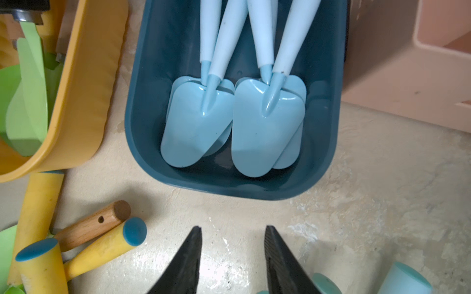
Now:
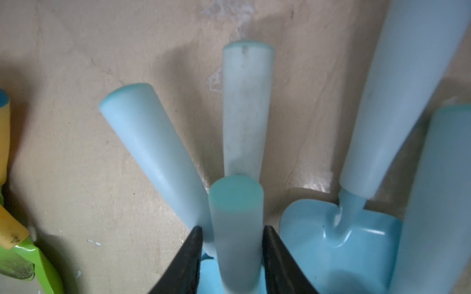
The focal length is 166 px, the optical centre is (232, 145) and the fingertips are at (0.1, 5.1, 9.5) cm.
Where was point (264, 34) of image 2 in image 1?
[320, 252]
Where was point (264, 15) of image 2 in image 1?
[322, 242]
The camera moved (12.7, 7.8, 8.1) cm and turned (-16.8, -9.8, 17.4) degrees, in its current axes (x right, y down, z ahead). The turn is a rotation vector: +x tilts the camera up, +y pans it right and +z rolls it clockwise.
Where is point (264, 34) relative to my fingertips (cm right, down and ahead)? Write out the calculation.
In image 1: (320, 252)
Lens distortion: small, but non-square pixels can throw off triangulation
Estimated depth ≈ 9.6 cm
Right of the camera ≈ 1.8 cm
Down from the camera ≈ -6.0 cm
Offset = (right, down, depth) - fingertips = (1.8, -6.0, 9.6) - (0.1, 5.1, 9.5) = (1.7, -11.1, 0.1) cm
Between the fingers? no
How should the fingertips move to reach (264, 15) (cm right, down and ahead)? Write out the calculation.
In image 1: (322, 242)
Lens distortion: small, but non-square pixels can throw off triangulation
Estimated depth ≈ 9.4 cm
Right of the camera ≈ 1.8 cm
Down from the camera ≈ -6.9 cm
Offset = (right, down, depth) - fingertips = (1.8, -6.9, 9.4) - (0.1, 5.1, 9.5) = (1.7, -12.0, -0.1) cm
Between the fingers? no
